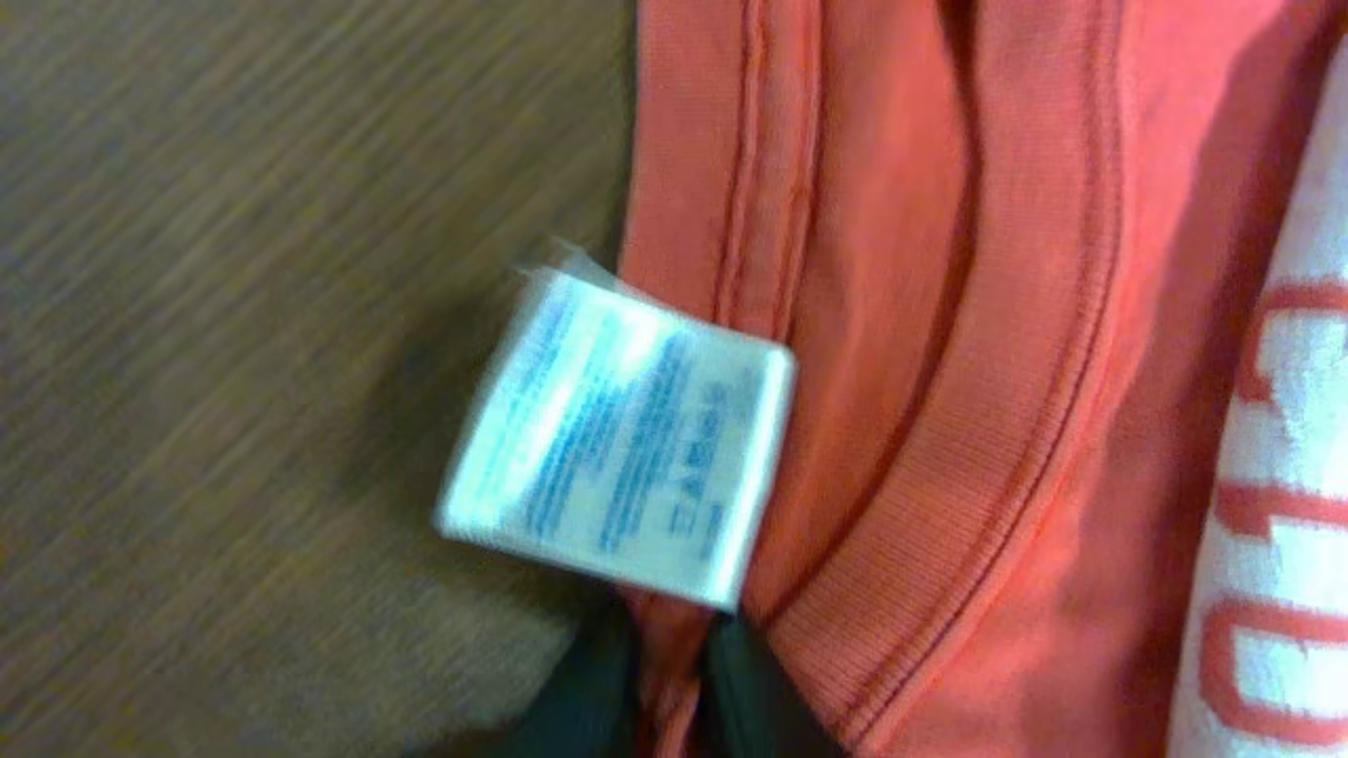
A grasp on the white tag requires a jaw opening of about 36 mm.
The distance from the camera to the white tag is 79 mm.
